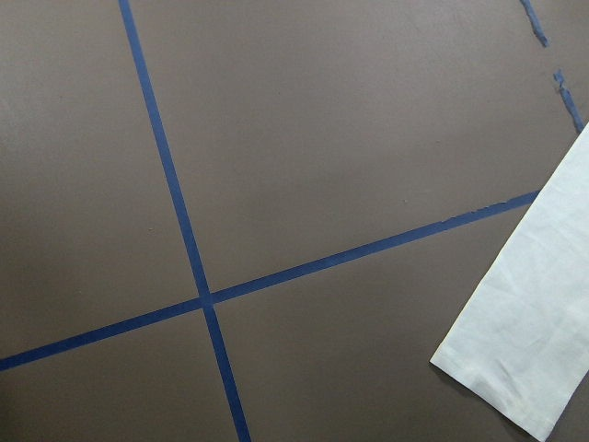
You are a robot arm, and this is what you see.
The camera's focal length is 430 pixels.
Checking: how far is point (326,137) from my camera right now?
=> approx. 41.6 cm
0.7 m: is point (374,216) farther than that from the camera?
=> nope
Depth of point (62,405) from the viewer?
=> approx. 36.7 cm
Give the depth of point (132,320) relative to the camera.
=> approx. 38.1 cm
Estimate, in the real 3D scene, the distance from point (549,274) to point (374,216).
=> approx. 17.3 cm
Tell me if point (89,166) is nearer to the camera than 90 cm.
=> yep
